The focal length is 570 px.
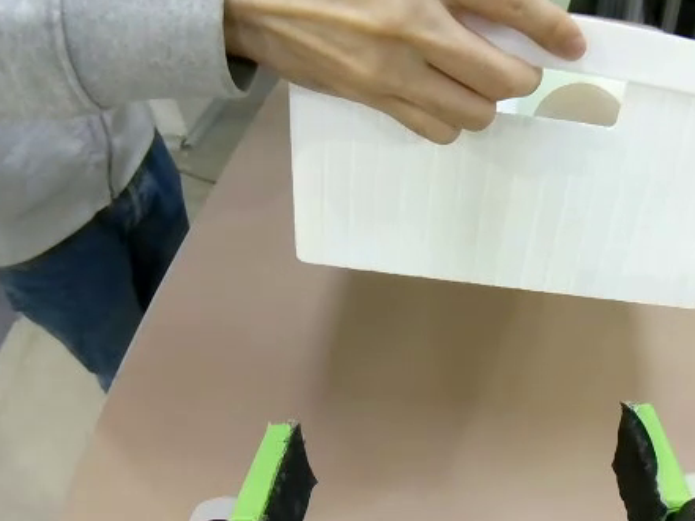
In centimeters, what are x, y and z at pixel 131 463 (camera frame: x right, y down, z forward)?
(-18.6, 17.0, 44.2)

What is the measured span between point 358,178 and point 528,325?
0.906 ft

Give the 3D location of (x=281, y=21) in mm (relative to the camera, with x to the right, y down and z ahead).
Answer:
(-27, -92, 207)

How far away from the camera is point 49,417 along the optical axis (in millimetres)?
1520

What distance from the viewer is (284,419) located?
45.9 centimetres

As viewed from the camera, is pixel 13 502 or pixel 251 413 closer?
pixel 251 413

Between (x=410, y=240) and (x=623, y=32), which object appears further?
(x=410, y=240)

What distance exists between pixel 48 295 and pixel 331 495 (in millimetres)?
489

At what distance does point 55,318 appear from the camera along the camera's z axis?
0.726m

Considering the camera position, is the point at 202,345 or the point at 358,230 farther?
the point at 202,345

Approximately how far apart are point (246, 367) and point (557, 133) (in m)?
0.343

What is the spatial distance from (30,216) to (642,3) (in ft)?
6.413

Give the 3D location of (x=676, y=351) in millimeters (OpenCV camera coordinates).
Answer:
(300, 85, 459)

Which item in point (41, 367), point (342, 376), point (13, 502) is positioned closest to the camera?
point (342, 376)

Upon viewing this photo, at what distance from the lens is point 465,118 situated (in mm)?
224

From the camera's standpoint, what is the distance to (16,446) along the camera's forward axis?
1464mm

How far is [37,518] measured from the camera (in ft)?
4.303

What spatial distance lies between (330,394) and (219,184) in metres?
0.310

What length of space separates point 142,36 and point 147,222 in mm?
648

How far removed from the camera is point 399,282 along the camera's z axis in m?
0.545

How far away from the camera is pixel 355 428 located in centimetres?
45.0

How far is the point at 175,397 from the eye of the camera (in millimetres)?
483

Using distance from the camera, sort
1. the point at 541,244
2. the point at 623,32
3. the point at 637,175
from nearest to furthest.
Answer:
1. the point at 623,32
2. the point at 637,175
3. the point at 541,244
